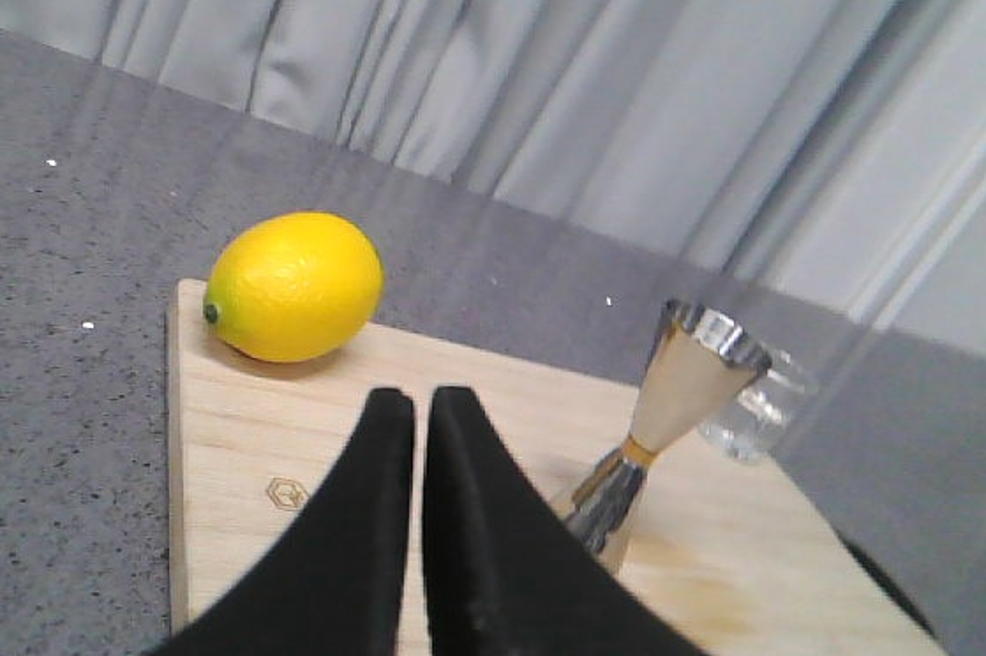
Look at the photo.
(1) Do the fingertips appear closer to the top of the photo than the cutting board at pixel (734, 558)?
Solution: Yes.
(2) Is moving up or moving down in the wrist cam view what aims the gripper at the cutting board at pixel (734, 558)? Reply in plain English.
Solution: In my own camera frame, to point at the cutting board I have to go down.
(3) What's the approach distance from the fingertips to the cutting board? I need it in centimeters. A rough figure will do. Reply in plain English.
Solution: The approach-axis offset between the TCP and the cutting board is 24 centimeters.
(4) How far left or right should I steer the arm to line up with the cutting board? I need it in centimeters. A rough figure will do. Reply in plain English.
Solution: Compared with the fingertips, the cutting board sits off to the side by 16 centimeters right.
